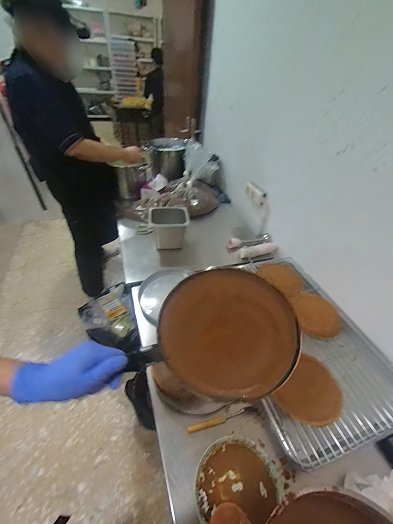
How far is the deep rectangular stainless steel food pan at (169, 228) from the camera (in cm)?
109.0
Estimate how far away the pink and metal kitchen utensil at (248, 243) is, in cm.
115.3
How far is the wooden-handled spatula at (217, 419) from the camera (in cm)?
59.2
